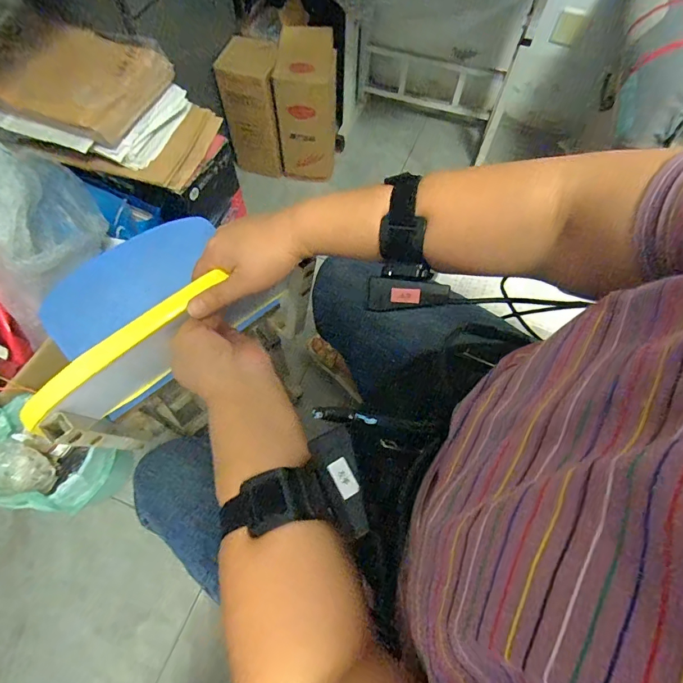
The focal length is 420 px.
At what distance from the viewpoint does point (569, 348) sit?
232 mm

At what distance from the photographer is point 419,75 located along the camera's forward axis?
146.1cm

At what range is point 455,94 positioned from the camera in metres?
1.532

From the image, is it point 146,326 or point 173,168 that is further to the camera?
point 173,168

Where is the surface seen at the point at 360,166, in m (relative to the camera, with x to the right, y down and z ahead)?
(0.073, -0.676, 1.605)

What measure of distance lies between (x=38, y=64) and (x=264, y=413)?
3.012 ft

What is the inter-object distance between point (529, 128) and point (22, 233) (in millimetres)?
1805

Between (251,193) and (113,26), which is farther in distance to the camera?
(251,193)

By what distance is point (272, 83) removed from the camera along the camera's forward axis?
1.180 m

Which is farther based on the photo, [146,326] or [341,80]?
[341,80]

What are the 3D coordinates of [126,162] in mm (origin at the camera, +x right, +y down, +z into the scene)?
(-458, -383, 885)

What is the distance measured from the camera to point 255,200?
4.993ft

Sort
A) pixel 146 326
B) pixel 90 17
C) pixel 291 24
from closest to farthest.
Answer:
pixel 146 326 < pixel 90 17 < pixel 291 24

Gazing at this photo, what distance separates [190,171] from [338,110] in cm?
76.8

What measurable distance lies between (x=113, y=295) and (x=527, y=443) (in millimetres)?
760

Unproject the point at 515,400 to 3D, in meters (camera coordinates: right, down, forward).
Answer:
(0.100, 0.034, 0.240)

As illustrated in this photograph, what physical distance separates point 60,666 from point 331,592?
886mm

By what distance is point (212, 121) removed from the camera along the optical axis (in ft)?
3.352

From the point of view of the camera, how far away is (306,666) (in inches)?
8.44

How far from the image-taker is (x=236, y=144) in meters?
1.381

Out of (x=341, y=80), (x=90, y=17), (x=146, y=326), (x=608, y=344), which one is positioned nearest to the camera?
(x=608, y=344)

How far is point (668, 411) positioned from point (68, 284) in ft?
2.724

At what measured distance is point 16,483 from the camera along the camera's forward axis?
0.791 metres
